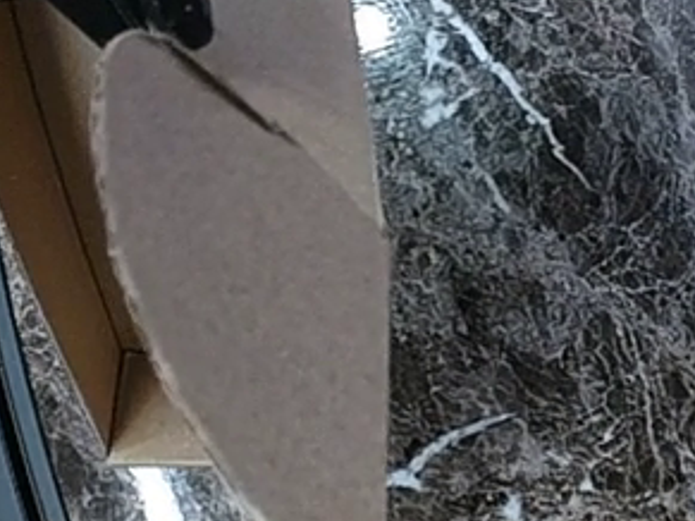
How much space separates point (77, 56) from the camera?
172mm

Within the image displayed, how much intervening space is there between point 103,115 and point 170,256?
0.49 inches

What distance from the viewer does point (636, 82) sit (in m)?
0.33

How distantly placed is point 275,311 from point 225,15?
48mm

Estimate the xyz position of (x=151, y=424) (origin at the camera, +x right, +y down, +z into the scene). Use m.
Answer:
(-0.069, 0.058, 0.281)

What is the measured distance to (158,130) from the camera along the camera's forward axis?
6.8 centimetres

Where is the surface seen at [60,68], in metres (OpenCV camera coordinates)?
(-0.065, -0.042, 0.174)

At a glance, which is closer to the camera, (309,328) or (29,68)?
(309,328)

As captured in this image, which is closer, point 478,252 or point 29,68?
point 29,68

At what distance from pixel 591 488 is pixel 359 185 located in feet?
0.81

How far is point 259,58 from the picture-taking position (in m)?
0.10

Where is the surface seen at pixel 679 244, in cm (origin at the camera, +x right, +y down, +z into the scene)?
(13.6, -0.4, 31.8)

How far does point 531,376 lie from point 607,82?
0.417 ft

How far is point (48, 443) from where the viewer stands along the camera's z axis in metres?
0.32

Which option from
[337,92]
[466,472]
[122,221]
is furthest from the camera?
[466,472]

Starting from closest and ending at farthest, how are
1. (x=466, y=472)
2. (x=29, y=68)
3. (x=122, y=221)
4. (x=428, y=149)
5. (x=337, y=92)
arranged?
(x=122, y=221) < (x=337, y=92) < (x=29, y=68) < (x=466, y=472) < (x=428, y=149)

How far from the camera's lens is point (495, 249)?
12.65 inches

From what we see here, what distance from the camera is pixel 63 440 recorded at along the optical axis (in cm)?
31.6

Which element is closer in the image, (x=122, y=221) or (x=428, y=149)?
(x=122, y=221)

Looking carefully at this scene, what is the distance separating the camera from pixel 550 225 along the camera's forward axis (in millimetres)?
321

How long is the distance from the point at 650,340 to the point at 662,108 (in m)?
0.10

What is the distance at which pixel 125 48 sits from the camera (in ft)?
0.22
